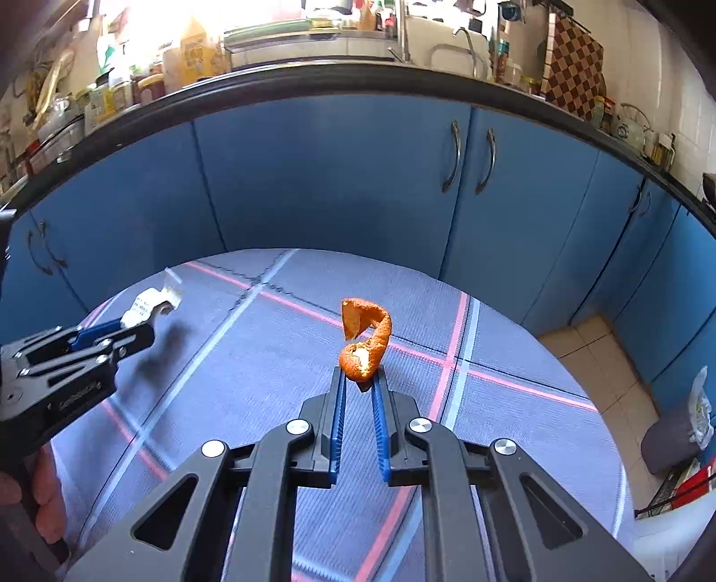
Depth reading at the spot at 343,342? Answer: 18.9 cm
please estimate depth for the spot at 129,383 Answer: 15.5 cm
Please report the distance between the lens and the spot at 282,413. Answer: 15.3 cm
What's the depth of the spot at 475,268 in this frame? Answer: 53.3 cm
So is the spot at 213,389 further from the camera than 38 cm, would you say? Answer: no
